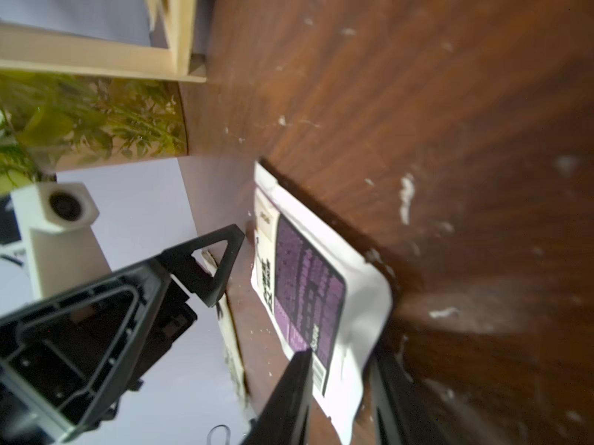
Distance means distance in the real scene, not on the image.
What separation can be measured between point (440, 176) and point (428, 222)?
1.2 centimetres

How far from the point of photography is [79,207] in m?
0.217

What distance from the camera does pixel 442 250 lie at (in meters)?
0.061

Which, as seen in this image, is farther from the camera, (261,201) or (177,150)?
(177,150)

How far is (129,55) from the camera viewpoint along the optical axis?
0.684ft

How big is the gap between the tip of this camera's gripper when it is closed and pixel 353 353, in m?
0.014

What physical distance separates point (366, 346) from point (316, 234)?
0.048m

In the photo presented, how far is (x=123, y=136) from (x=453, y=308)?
17.24 inches

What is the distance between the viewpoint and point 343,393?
0.116 metres

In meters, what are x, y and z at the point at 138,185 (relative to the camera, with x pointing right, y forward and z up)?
(-0.355, 0.620, 0.077)

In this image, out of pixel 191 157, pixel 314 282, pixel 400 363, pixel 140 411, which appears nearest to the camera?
pixel 400 363

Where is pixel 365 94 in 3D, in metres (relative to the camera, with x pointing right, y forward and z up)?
(0.021, 0.073, 0.036)

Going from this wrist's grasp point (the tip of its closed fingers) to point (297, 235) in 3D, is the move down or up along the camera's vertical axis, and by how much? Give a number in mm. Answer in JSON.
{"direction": "up", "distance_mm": 45}

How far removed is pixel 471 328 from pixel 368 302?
36mm

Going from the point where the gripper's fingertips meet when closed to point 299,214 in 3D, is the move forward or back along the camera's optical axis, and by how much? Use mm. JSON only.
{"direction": "forward", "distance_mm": 34}

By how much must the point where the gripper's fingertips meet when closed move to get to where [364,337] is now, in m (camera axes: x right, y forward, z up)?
(0.013, 0.001, 0.009)

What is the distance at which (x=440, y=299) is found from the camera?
6.4 centimetres

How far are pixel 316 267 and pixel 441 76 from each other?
8.4 cm

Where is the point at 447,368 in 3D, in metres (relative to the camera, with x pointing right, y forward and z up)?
(0.044, 0.067, -0.040)

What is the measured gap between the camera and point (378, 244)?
82 millimetres

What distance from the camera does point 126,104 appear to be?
367 mm

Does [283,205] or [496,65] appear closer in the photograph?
[496,65]

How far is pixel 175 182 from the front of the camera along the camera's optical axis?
64.9 cm

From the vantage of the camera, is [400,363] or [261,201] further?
[261,201]

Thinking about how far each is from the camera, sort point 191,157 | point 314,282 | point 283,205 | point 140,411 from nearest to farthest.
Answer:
point 314,282 → point 283,205 → point 191,157 → point 140,411

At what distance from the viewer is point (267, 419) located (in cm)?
6.3

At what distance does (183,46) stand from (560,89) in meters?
0.213
